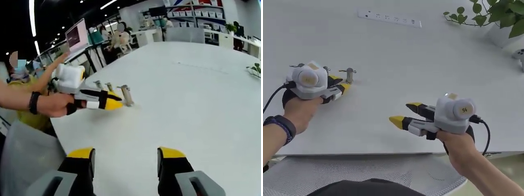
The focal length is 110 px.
Input: Estimate the extra distance from the camera to the spot at (89, 72) compared with the spot at (118, 64).
Output: Approx. 166.0 cm.
Input: Is the camera closer to the spot at (112, 108) than to the spot at (135, 131)?
Output: Nope.
Input: Depth-wise, which is further back, the spot at (140, 155) or the pins near (127, 95)?
Output: The pins near (127, 95).
Input: What's the camera depth reading for the spot at (116, 120)?
Output: Approx. 28.7 cm.
Input: Check whether the distance from the camera to the spot at (158, 20) is below 500 cm.
Output: Yep.
Input: How much is the distance from the spot at (118, 64) to the pins near (127, 95)?
Output: Approx. 46.0 cm.
